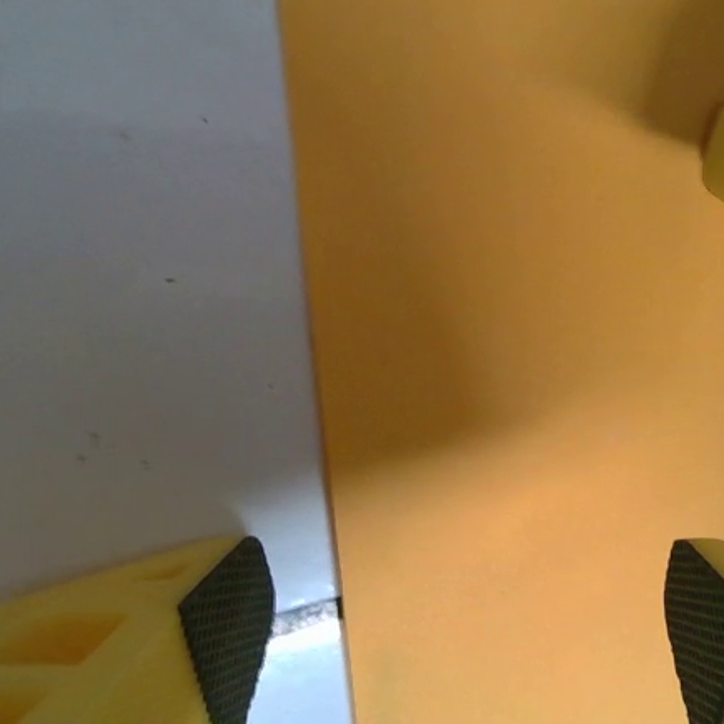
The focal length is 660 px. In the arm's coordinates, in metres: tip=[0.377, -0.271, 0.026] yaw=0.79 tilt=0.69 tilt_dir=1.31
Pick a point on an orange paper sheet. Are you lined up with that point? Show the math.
Orange paper sheet: at (508, 90)
Where the gripper would land, going straight down: (405, 527)
Offset right in the image: about 0.019 m
Offset up in the image: about 0.070 m
Image right, in the arm's axes = (cos(yaw), sin(yaw)) = (cos(0.79), sin(0.79)) = (0.704, 0.710)
Image up, in the arm's axes = (-sin(yaw), cos(yaw)) = (-0.710, 0.704)
Move = offset right * image right + offset up * image up = 0.019 * (0.704, 0.710) + 0.070 * (-0.710, 0.704) = (-0.036, 0.063) m
Target = tip + move = (0.377, -0.271) + (-0.036, 0.063) = (0.341, -0.208) m
Distance to move = sqrt((-0.036)^2 + 0.063^2) = 0.073 m
Lined up (within 0.02 m)? 0.073 >= 0.02, so no
